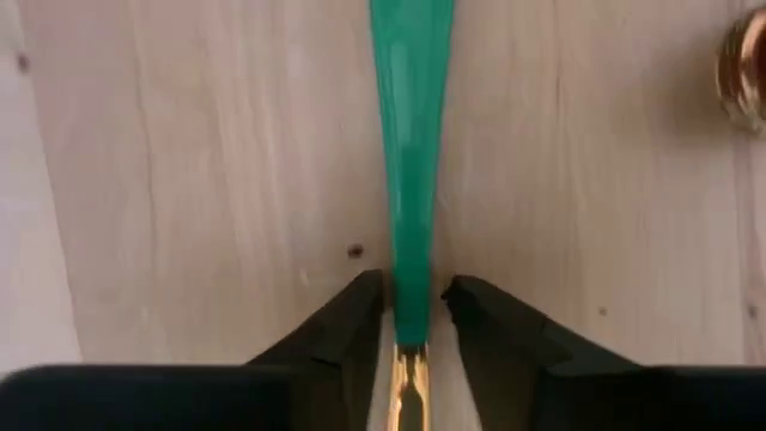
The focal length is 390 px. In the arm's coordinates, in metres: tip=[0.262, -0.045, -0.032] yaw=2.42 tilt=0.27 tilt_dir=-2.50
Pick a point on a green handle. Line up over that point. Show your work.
Green handle: at (408, 143)
Spot straight below the gripper: (421, 286)
Offset right in the picture ≈ -0.005 m
Offset up in the picture ≈ 0.038 m
Picture right, in the arm's axes = (cos(yaw), sin(yaw)) = (cos(2.42), sin(2.42)) = (-0.751, 0.661)
Picture up, in the arm's axes = (-sin(yaw), cos(yaw)) = (-0.661, -0.751)
Move = offset right * picture right + offset up * picture up = -0.005 * (-0.751, 0.661) + 0.038 * (-0.661, -0.751) = (-0.021, -0.032) m
Target = tip + move = (0.262, -0.045) + (-0.021, -0.032) = (0.241, -0.077) m
Distance to move = sqrt((-0.021)^2 + (-0.032)^2) = 0.038 m
Lined up to begin with (within 0.02 m)? 0.038 >= 0.02, so no
